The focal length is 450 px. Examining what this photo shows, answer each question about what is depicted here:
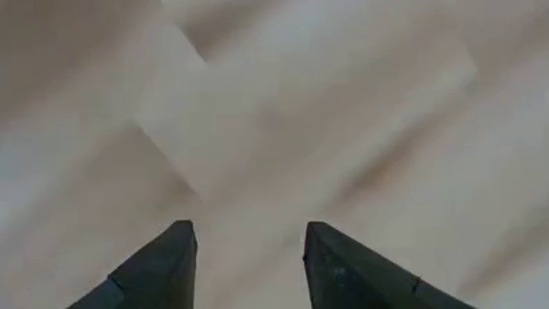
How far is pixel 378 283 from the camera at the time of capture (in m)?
0.075

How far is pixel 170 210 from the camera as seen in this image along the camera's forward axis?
0.678 feet

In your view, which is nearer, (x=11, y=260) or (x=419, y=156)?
(x=11, y=260)

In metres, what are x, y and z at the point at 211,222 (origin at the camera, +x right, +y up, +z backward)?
(-0.030, -0.032, -0.215)

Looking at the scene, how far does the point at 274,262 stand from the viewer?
23.0 centimetres

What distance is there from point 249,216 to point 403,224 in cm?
8.8

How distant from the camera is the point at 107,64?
185mm

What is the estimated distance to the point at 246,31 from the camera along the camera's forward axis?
20.4 cm

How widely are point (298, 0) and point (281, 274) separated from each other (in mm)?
134

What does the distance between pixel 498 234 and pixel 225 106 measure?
0.589ft

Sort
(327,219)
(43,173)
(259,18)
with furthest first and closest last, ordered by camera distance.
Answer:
(327,219)
(259,18)
(43,173)

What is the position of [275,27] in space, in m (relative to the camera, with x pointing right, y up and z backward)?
(0.000, 0.058, -0.208)

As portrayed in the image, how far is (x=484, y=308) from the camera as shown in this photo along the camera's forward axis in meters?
0.285

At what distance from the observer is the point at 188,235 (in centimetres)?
9.2

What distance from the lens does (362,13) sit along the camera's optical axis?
8.72 inches

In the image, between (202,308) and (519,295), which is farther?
(519,295)

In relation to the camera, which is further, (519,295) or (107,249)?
(519,295)

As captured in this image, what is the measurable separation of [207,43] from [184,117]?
34 mm

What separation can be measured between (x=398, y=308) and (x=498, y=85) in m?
0.221

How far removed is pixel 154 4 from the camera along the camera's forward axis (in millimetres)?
188

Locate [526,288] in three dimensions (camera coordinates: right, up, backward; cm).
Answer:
(15.2, -8.2, -29.3)

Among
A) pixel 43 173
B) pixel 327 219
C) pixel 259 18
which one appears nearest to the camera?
pixel 43 173

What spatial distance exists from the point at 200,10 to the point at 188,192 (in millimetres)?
82
